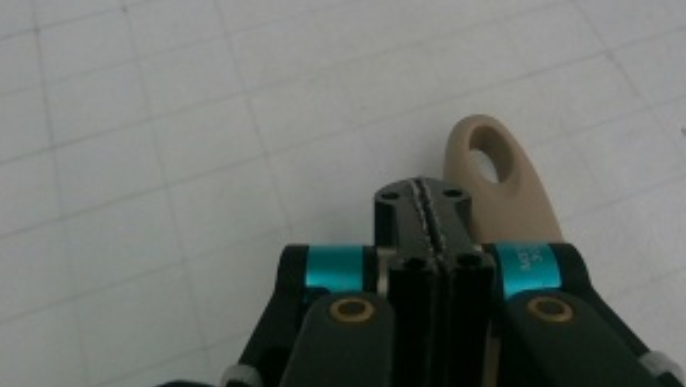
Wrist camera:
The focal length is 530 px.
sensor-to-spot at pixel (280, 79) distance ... 14 cm
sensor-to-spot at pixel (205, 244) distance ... 12 cm
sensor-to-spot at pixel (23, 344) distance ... 11 cm
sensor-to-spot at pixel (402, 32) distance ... 14 cm
